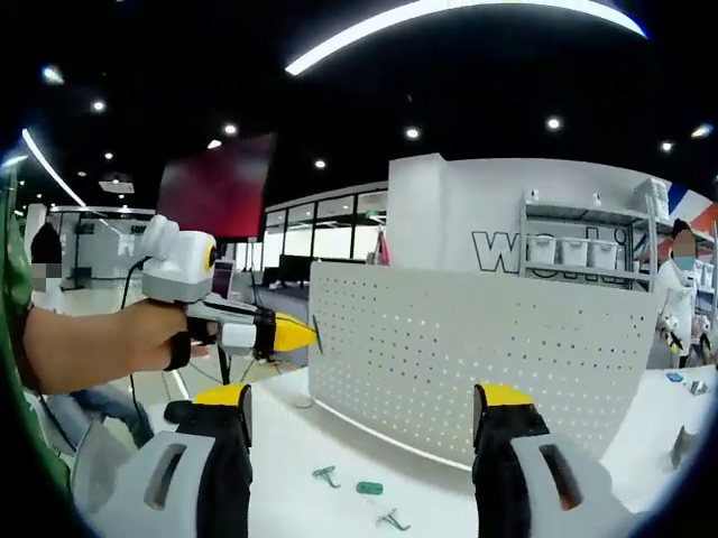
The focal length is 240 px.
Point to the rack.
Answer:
(583,248)

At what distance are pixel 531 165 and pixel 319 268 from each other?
2890 millimetres

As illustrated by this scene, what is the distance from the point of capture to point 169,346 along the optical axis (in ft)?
0.556

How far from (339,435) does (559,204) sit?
7.531 ft

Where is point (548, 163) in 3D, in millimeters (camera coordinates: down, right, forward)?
(-1349, 2174, 1906)

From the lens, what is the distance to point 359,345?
0.469 meters

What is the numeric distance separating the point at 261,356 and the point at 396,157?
3.265m

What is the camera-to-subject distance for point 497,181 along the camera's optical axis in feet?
7.638

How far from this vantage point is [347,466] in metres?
0.338

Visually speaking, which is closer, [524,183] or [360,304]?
[360,304]

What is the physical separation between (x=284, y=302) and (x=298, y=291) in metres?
0.275

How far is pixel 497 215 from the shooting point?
7.716 ft

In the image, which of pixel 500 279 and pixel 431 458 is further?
pixel 431 458

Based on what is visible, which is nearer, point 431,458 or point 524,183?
point 431,458

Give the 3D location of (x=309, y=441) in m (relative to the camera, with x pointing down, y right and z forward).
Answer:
(0.343, -0.113, 0.403)

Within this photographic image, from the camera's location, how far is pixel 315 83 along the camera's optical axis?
1975 mm

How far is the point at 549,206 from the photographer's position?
1.577 meters

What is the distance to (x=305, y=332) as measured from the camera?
0.731 feet
